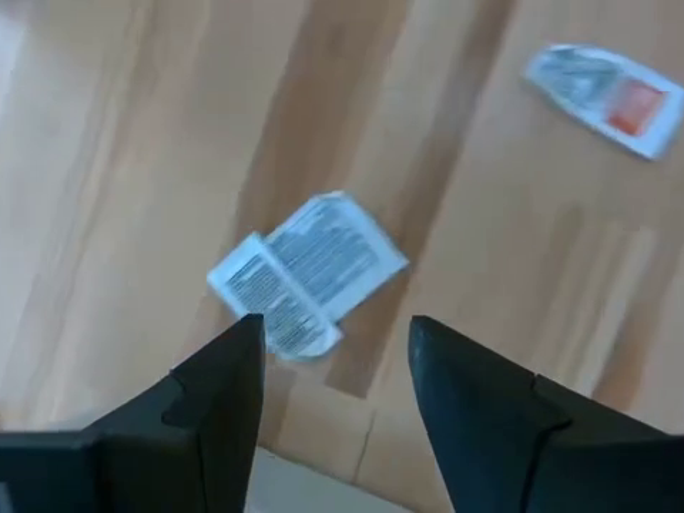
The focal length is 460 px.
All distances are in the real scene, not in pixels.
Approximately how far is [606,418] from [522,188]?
0.155 m

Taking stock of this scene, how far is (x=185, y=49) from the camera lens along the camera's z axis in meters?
0.215

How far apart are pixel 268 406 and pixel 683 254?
0.622 ft

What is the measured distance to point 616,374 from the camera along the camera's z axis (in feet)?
0.671

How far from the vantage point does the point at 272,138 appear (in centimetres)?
21.3

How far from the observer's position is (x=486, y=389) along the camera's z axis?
0.240 ft

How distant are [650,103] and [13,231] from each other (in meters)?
0.301

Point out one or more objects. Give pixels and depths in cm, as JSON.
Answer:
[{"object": "printed packet", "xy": [309, 274], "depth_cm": 21.2}]

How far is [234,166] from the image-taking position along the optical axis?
0.214 metres

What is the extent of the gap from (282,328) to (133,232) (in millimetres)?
87

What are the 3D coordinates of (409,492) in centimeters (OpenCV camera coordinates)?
(3.0, 10.7, 21.0)

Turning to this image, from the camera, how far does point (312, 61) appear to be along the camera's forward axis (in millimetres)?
211

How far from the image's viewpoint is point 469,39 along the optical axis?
207 millimetres

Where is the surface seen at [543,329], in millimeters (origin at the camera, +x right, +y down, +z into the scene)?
(86, 32, 206)

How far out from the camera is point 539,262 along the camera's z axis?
20.6 cm
